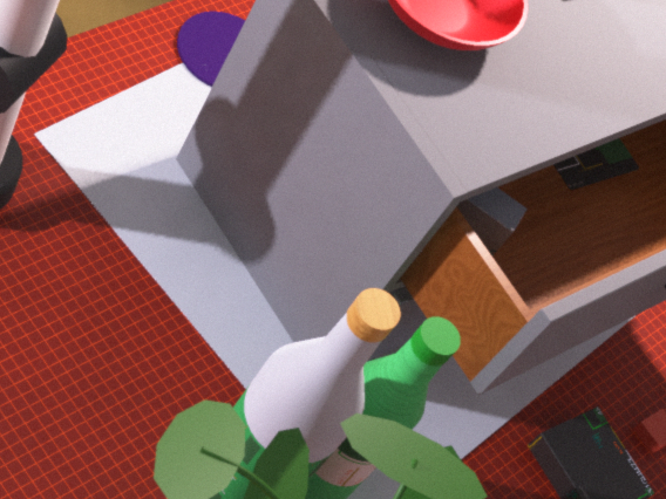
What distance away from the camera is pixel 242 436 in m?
0.798

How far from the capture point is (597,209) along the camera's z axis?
1.290 metres

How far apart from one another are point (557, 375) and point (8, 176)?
0.519m

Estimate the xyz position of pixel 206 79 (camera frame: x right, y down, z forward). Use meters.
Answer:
(-0.117, -0.158, 1.395)

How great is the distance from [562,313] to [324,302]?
0.236 metres

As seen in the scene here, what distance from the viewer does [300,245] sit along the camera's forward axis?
122.6 centimetres

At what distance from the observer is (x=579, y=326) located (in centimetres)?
113.2

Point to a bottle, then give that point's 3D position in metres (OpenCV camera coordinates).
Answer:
(303,401), at (-0.020, 0.101, 1.003)

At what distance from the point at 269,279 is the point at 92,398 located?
0.189m

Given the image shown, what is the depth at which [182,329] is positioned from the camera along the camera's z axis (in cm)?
124.7

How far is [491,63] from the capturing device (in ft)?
3.764

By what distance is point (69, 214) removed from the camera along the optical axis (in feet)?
4.153

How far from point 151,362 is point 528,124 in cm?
35.8

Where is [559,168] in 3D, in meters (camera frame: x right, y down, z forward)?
(0.195, -0.070, 1.298)

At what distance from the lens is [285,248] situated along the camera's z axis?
1245 millimetres

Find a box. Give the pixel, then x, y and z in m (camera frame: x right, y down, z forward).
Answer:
(590, 470), at (0.220, 0.189, 1.294)
